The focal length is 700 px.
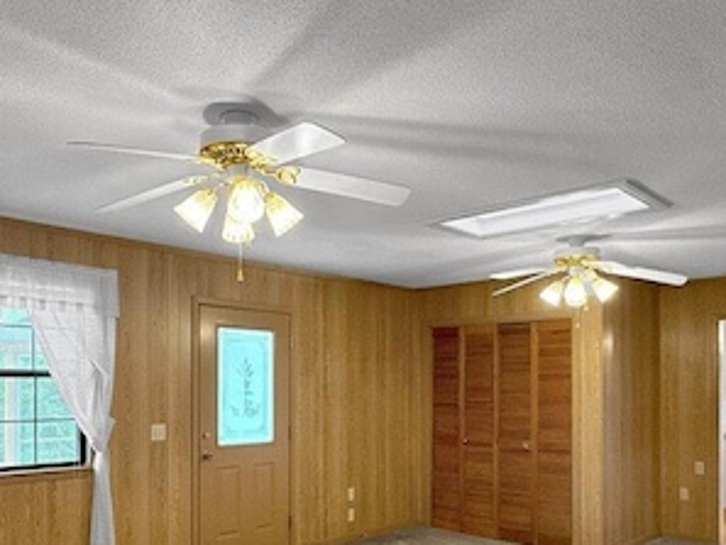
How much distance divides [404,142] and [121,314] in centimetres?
273

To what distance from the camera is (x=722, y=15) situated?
205 cm

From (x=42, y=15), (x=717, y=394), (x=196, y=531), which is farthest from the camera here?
(x=717, y=394)

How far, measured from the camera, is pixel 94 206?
13.2 feet

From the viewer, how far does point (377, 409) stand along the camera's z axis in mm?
6807

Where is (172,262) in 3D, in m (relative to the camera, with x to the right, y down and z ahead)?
(-1.43, -0.05, 5.20)

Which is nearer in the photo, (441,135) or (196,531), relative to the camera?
(441,135)

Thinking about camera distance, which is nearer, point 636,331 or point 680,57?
point 680,57

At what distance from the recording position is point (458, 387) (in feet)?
23.1

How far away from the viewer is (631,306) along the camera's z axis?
262 inches

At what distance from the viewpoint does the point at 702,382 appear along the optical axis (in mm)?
6626

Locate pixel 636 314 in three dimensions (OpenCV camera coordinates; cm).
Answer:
(254, 43, 673)

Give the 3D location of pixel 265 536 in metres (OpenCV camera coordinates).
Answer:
(-0.82, 2.20, 5.56)

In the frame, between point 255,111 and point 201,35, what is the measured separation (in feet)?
1.63

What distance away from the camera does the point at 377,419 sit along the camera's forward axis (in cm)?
679

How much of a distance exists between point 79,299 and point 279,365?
1915mm

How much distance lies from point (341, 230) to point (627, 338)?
3.29 meters

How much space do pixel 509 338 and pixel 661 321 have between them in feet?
5.00

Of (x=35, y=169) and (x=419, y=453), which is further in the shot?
(x=419, y=453)

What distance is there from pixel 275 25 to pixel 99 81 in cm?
73

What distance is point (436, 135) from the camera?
292 cm

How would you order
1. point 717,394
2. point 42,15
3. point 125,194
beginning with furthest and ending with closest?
point 717,394 → point 125,194 → point 42,15

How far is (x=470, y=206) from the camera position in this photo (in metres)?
4.04
